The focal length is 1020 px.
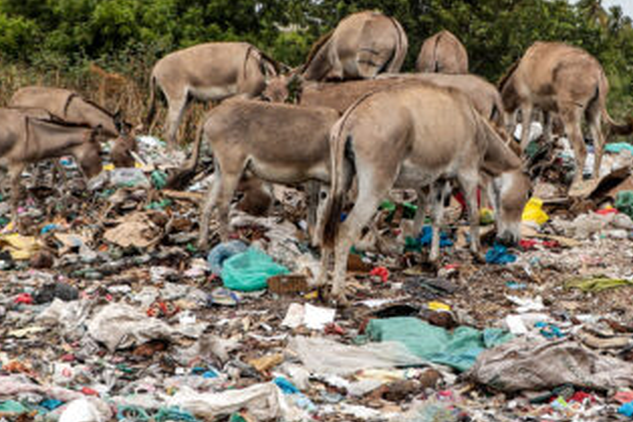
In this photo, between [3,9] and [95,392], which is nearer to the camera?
[95,392]

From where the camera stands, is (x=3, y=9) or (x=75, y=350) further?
(x=3, y=9)

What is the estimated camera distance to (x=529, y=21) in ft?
68.7

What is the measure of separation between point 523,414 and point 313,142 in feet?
13.1

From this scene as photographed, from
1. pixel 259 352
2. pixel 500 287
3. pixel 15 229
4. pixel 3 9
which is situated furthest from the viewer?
pixel 3 9

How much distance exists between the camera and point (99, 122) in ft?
44.1

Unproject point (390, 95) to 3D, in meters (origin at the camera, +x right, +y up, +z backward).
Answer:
(0.66, 1.03, -9.05)

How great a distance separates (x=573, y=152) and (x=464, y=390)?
8446mm

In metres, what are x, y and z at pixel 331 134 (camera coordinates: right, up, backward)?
(0.14, 0.67, -8.94)

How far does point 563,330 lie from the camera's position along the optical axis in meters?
8.13

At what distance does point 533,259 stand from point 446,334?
2.85m

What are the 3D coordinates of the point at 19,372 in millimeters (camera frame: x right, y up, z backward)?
(-1967, -1073, -7070)

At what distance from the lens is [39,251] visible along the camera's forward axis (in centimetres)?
1026

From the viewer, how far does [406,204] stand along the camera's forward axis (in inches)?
455

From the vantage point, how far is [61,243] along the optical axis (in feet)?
34.8

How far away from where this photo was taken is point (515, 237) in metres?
10.4

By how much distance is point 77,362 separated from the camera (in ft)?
24.3

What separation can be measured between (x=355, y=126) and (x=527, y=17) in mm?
13041

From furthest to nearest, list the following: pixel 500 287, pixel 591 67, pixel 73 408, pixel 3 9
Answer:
pixel 3 9, pixel 591 67, pixel 500 287, pixel 73 408

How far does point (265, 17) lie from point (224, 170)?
1395 centimetres

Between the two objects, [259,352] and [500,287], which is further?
[500,287]

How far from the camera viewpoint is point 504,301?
890 cm

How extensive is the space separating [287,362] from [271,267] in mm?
2188
